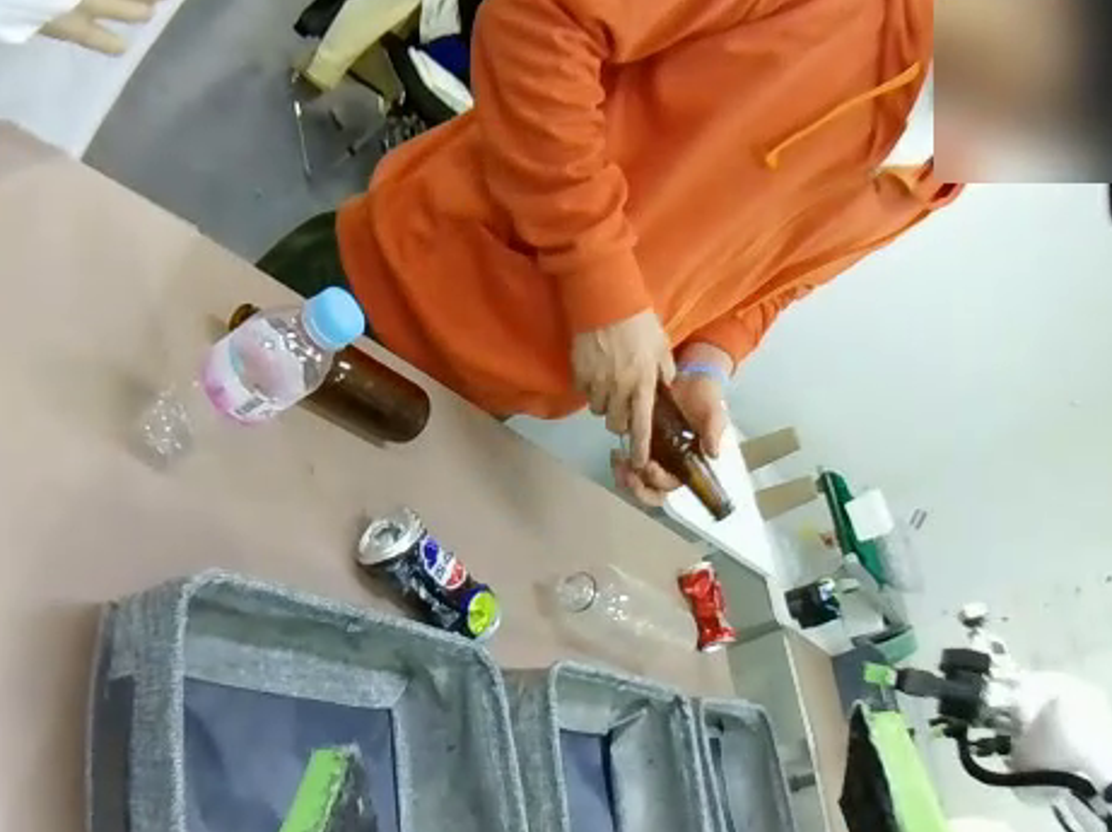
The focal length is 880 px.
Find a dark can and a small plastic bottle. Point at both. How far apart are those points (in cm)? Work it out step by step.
Dark can: at (406, 555), depth ≈ 65.0 cm
Small plastic bottle: at (271, 360), depth ≈ 47.5 cm
Gap in the image plane ≈ 13.3 cm
Depth gap = 65.0 - 47.5 = 17.5 cm
Distance = √(gap in the image plane² + depth gap²) = √(13.3² + 17.5²) = 22.0 cm
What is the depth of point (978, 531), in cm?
308.6
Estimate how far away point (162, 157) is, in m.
1.943
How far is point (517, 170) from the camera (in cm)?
68.8
